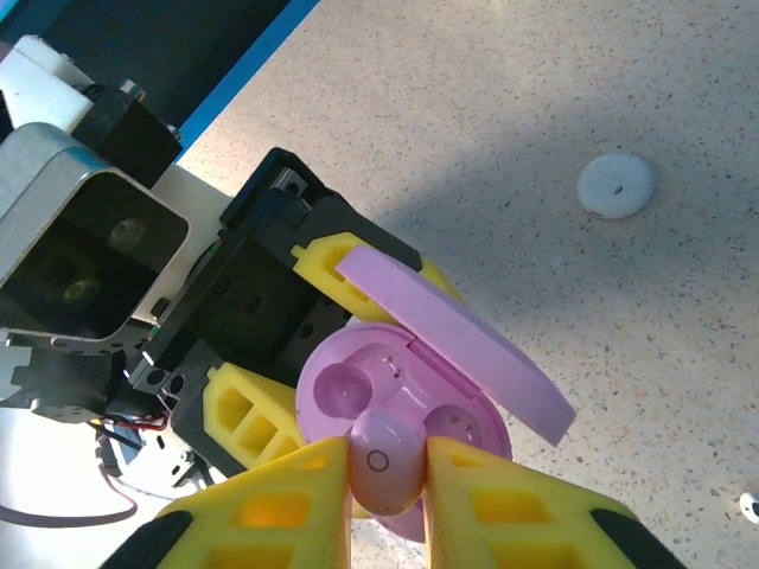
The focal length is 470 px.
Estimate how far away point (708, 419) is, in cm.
27.2
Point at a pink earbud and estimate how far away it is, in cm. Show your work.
Location: (388, 438)
Edge pixels: (388, 407), (388, 516)
Size in pixels = 516 − 407 = 109 px
True size ≈ 2.1 cm
Depth = focal length × true size / size in pixels = 470 × 2.1 / 109 = 9.1 cm
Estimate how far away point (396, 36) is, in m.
0.50
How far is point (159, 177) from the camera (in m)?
0.12
